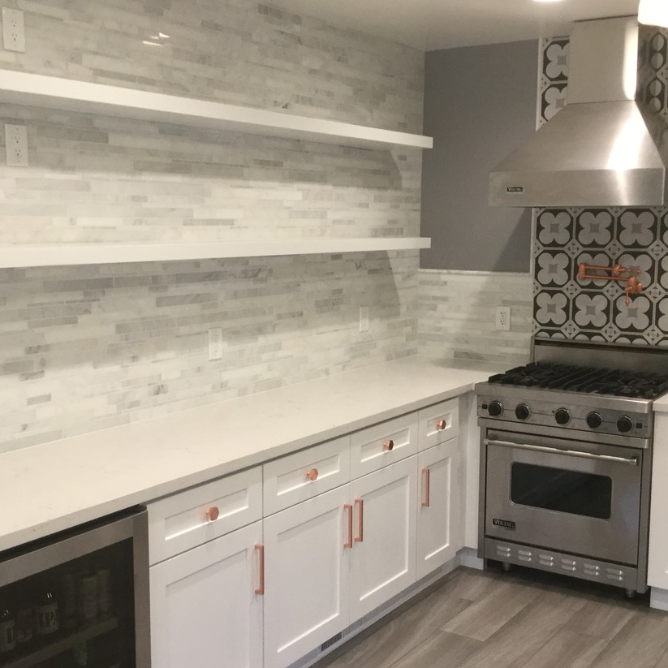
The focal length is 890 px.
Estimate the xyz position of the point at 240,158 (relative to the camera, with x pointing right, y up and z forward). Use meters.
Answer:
(-0.35, 0.66, 3.36)

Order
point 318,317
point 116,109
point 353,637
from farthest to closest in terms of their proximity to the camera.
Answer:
point 318,317 > point 353,637 > point 116,109

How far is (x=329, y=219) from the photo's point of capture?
153 inches

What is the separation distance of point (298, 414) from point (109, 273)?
32.1 inches

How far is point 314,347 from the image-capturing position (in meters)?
3.84

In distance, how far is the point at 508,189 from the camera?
3.63 m

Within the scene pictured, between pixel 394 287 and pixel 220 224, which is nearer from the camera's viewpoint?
pixel 220 224

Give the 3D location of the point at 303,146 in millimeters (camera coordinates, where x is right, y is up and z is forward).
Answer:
(-128, 777, 3690)

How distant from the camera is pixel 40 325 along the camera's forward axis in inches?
106

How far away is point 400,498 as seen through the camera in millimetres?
3414

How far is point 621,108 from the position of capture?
143 inches

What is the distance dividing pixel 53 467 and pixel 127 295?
0.72 metres

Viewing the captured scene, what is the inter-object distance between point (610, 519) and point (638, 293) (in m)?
1.05

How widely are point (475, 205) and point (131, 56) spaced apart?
1.99 metres

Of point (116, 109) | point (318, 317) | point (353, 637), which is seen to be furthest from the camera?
point (318, 317)

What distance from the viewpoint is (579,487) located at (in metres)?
3.60

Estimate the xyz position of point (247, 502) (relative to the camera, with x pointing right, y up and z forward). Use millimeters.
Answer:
(-259, -503, 2628)

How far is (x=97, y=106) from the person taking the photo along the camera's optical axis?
2574 millimetres

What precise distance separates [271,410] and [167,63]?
1.26m

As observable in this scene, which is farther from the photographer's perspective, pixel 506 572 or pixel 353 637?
pixel 506 572

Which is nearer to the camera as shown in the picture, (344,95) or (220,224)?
(220,224)

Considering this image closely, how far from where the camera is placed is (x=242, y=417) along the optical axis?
3106 millimetres

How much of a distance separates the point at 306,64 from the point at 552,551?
7.40 ft
